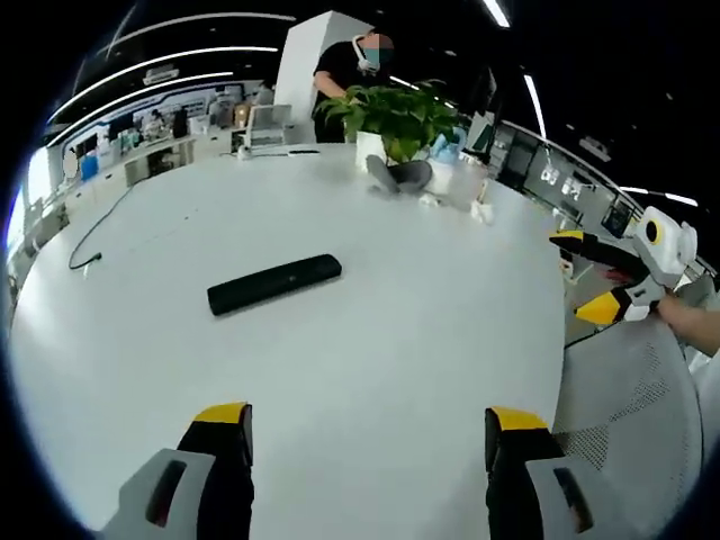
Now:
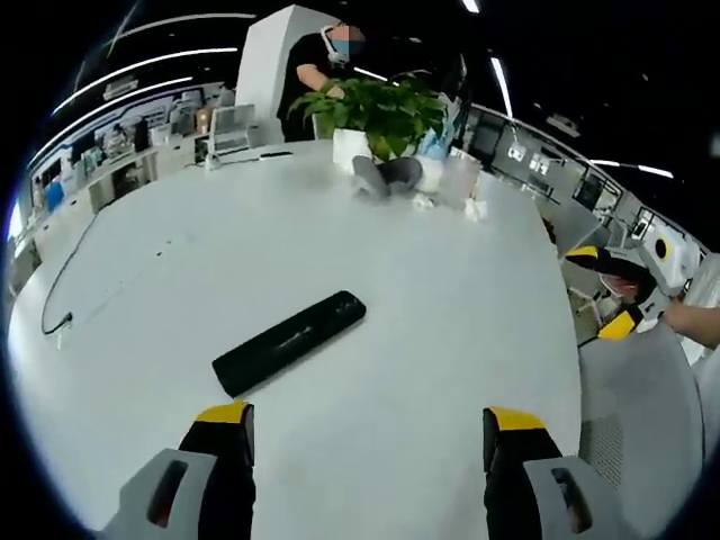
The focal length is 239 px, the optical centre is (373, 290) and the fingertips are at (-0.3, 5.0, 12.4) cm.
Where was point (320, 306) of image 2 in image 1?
[304, 262]
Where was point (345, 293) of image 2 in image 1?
[332, 258]
